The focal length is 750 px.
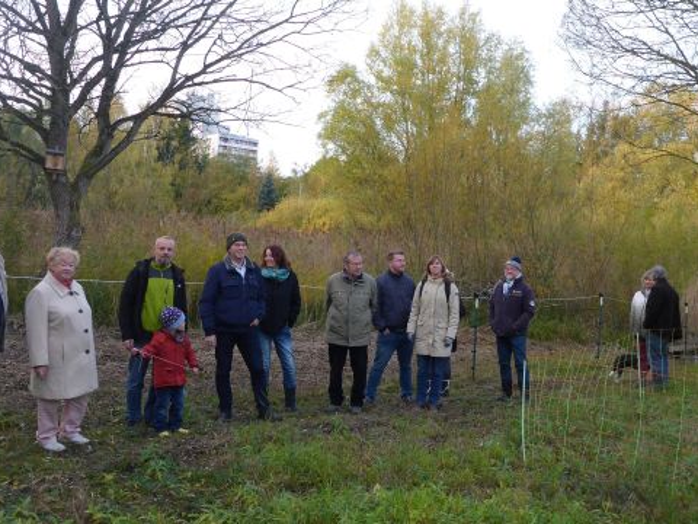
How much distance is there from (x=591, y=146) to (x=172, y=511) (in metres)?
16.6

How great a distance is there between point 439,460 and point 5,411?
3.69 m

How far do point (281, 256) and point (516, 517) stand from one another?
11.2ft

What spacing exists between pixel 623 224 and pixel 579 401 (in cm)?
918

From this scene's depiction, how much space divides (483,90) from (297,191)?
1156 inches

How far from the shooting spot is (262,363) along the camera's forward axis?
6566mm

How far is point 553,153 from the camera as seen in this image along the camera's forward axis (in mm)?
15663

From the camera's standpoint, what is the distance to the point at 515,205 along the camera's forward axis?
15.0 m

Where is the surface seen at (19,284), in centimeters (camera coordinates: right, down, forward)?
(-482, 33, 1129)

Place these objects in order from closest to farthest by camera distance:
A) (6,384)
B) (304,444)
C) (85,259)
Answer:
(304,444)
(6,384)
(85,259)

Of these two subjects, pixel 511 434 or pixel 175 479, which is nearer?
pixel 175 479

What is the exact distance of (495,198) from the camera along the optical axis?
48.9 ft

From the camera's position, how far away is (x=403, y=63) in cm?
2519

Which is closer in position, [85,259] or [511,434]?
[511,434]

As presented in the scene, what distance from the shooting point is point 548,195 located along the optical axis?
49.8 ft

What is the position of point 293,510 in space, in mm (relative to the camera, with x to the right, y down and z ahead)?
(-307, 1368, 4167)

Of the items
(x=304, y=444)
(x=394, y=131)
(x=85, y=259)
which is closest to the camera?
(x=304, y=444)

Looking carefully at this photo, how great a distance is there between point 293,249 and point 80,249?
4.01 m

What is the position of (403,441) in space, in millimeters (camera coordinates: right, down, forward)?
(412, 1353, 5646)

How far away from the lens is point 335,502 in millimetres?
4264

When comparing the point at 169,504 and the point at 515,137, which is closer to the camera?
the point at 169,504

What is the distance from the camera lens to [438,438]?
19.4 feet

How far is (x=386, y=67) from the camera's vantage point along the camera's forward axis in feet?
83.9
